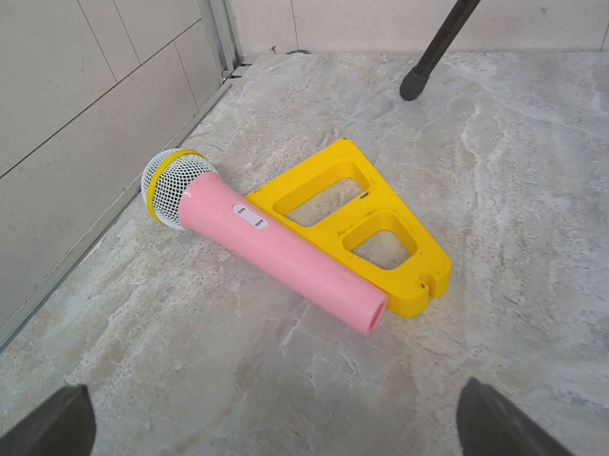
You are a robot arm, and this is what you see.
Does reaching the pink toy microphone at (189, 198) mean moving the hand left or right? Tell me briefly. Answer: Should be left.
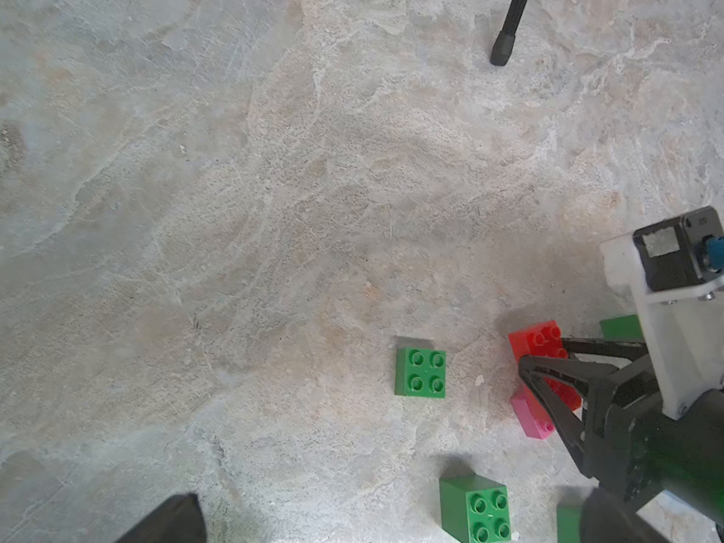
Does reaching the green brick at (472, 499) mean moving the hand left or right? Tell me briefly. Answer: Should be right.
